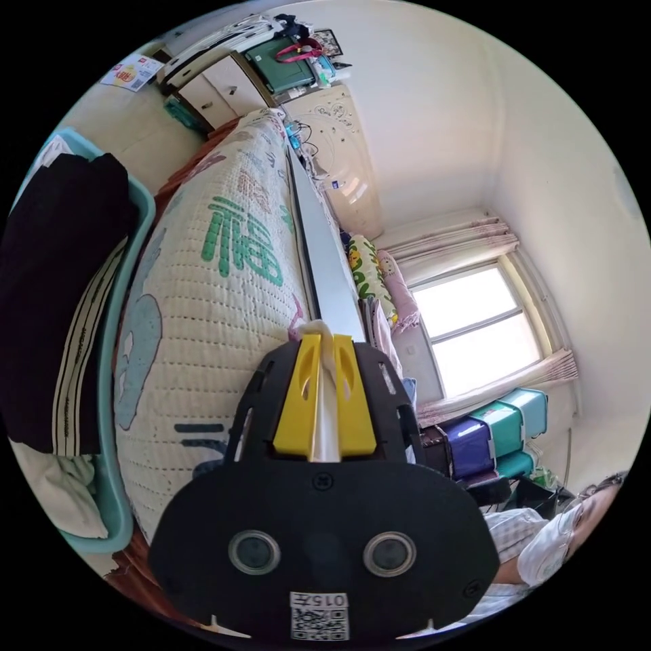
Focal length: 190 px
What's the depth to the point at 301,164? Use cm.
104.1 centimeters or so.

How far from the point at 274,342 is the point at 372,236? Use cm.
They're about 310.0 centimeters apart.

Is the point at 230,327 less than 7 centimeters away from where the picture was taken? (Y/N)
N

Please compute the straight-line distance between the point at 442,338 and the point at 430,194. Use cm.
Looks like 208.8 centimeters.

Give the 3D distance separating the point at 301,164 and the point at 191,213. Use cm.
The distance is about 141.2 centimeters.

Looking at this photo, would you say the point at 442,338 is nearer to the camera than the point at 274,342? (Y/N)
N

